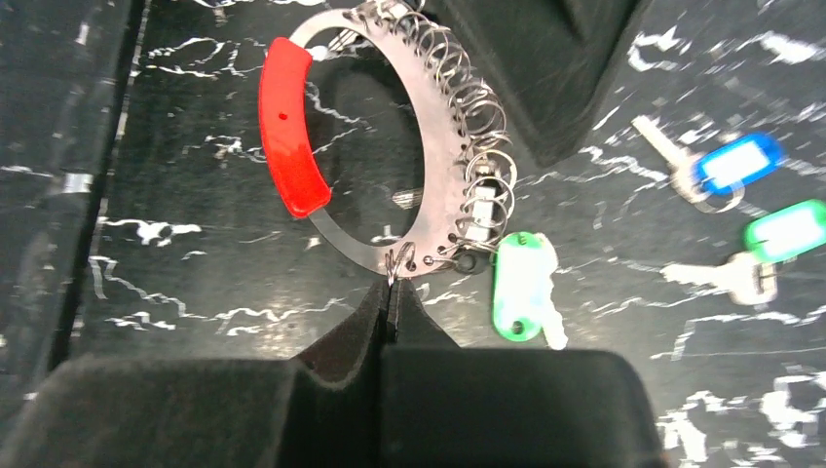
Input: Splitting the photo into two halves along a vertical line through the gripper, is the blue-tagged key near (747, 160) found in the left or right part?
Output: Right
Input: With image x growing to the right, if the target is the red grip near (302, 187) and the gripper is at the blue-tagged key near (747, 160), is the error (target x minus gripper x) negative or positive?
Output: Negative
Input: To place a cup beside the green-tagged key near (526, 263) on the side away from the red grip near (302, 187), should it go left or right of the green-tagged key near (526, 263) in the image?
Output: Right
Input: When laying out callouts, which side of the green-tagged key near (526, 263), left or right, is nearer the gripper?
Output: Left
